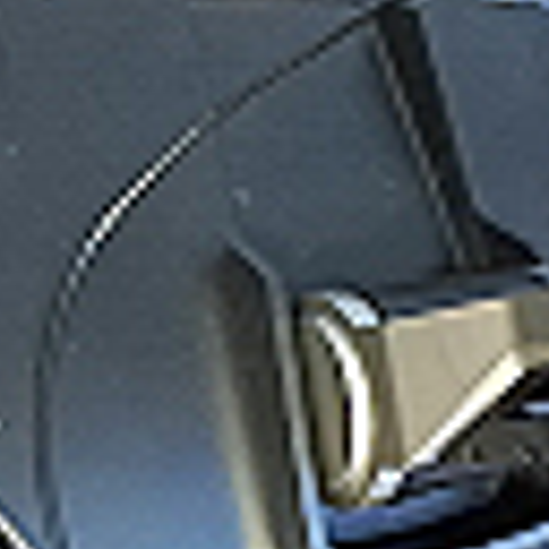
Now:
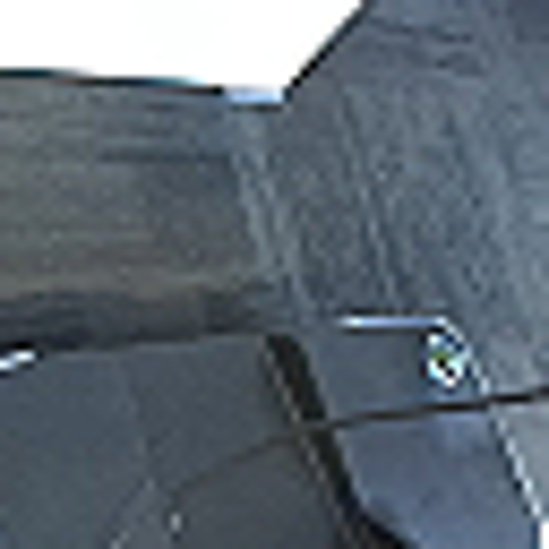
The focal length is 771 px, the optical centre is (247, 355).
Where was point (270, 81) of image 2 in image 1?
out of view
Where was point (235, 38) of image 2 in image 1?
out of view
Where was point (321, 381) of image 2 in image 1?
[438, 56]
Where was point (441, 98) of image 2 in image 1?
out of view
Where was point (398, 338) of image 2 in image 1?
out of view
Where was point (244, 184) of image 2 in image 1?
out of view
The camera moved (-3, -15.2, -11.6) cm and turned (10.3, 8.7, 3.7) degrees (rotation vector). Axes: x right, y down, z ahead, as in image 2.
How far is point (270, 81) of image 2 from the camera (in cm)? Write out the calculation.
Match in image 1: out of view, so can't triangulate
Estimated depth ≈ 118.9 cm
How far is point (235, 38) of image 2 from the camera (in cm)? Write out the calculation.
Match in image 1: out of view, so can't triangulate
Estimated depth ≈ 106.5 cm
